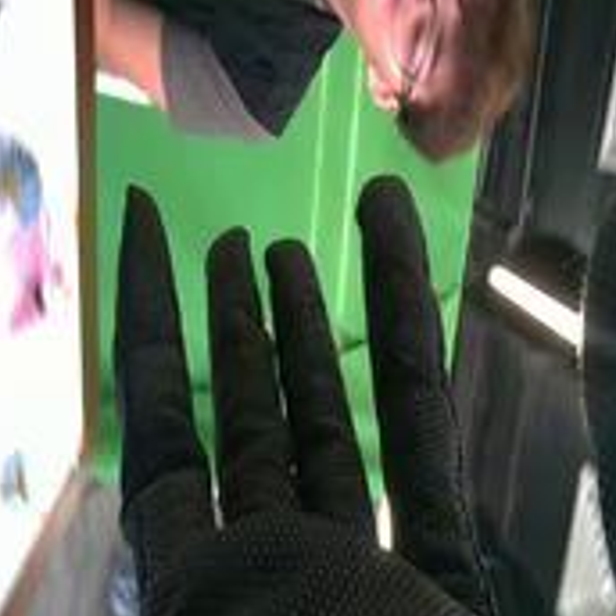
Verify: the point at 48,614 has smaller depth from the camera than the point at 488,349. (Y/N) Y
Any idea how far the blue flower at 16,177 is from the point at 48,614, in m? Around 2.18 meters, point to point.
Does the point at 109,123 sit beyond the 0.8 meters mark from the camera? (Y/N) Y
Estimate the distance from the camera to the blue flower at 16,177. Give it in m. The depth is 0.27 meters.
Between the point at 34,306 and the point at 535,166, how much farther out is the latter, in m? The point at 535,166 sits 2.20 meters further back.
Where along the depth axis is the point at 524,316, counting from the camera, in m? Close to 2.35 meters.
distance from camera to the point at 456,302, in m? Maybe 1.53 meters.
